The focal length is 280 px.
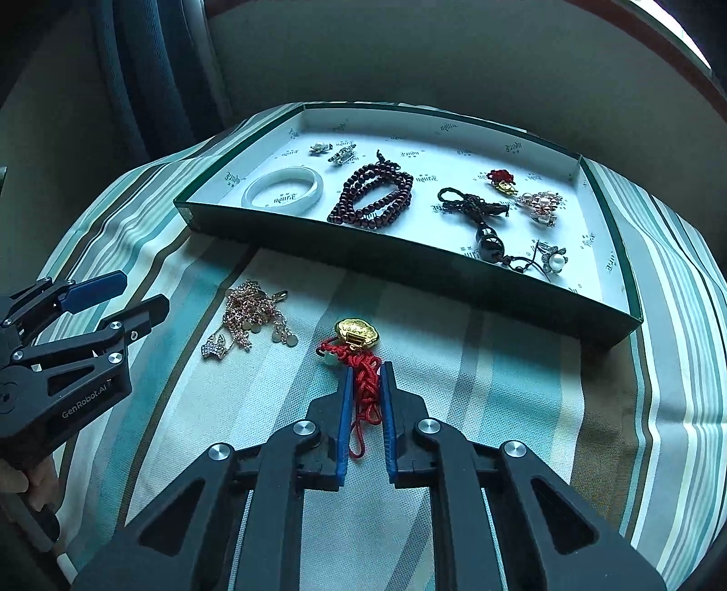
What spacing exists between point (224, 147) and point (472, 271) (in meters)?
0.42

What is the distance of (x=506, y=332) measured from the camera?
0.14 metres

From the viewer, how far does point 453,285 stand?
0.14m

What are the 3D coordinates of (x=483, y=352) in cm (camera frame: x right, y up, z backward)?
(5.9, -2.4, -13.2)

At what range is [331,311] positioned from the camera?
15.0 cm

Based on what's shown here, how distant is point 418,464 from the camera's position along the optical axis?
67 mm

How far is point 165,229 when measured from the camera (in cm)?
21.0

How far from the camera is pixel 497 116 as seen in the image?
0.50m

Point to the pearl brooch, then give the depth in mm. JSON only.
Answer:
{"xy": [555, 260], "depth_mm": 147}

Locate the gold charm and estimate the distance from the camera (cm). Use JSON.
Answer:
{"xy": [356, 333], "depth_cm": 13.2}

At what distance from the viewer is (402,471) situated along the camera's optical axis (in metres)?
0.07

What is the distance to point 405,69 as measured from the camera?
482 millimetres

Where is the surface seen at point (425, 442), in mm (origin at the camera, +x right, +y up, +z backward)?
(17, -40, -73)

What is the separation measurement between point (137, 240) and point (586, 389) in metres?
0.38

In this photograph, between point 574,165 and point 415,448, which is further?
point 574,165

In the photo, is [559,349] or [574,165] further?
[574,165]

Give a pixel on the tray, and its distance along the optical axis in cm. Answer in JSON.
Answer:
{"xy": [409, 261], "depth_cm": 13.7}

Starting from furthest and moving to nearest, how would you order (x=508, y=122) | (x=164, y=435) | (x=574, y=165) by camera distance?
(x=508, y=122) → (x=574, y=165) → (x=164, y=435)

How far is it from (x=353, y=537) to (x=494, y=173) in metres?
0.27

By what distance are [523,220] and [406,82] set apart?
575mm
